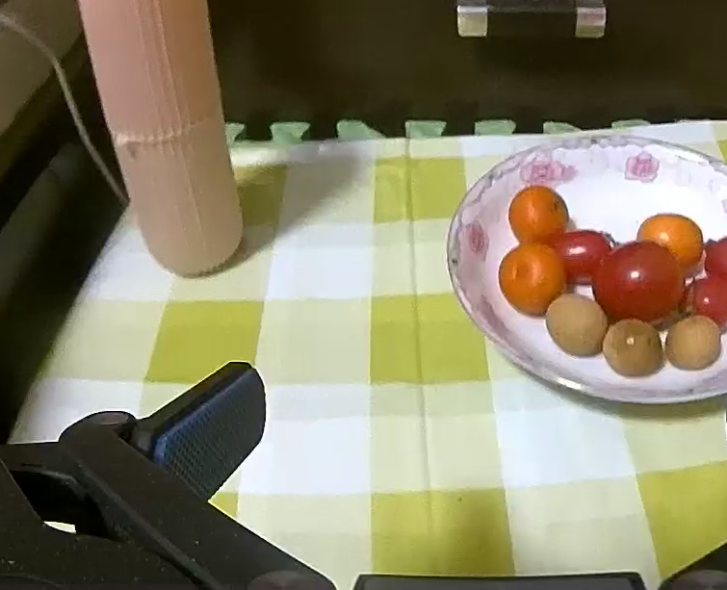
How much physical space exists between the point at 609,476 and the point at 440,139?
0.811ft

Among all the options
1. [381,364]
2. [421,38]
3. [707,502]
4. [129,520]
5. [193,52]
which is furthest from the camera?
[421,38]

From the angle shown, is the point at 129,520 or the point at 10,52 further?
the point at 10,52

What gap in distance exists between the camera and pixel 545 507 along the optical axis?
10.85 inches

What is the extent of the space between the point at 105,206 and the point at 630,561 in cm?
34.9

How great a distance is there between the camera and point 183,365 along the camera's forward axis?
343 millimetres

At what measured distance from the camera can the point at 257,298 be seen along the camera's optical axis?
1.218 ft

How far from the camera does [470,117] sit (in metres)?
0.458

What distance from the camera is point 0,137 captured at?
0.353 m

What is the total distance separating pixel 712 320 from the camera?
11.84 inches

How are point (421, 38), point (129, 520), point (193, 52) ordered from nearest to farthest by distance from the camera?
point (129, 520)
point (193, 52)
point (421, 38)

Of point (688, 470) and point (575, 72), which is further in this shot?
point (575, 72)

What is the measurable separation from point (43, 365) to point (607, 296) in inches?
10.97

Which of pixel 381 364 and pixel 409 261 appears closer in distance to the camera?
pixel 381 364

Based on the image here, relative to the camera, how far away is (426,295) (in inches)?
14.28

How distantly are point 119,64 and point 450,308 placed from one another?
0.637ft

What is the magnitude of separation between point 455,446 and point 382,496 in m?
0.039

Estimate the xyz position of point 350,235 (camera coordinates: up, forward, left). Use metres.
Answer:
(0.033, 0.399, 0.008)

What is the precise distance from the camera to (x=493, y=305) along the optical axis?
331 millimetres

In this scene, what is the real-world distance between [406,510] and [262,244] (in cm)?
17.8

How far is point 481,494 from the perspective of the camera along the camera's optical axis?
0.932ft

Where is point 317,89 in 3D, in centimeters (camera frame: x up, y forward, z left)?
(13.2, 45.7, 3.2)

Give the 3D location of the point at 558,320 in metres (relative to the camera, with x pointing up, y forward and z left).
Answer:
(-0.012, 0.310, -0.085)
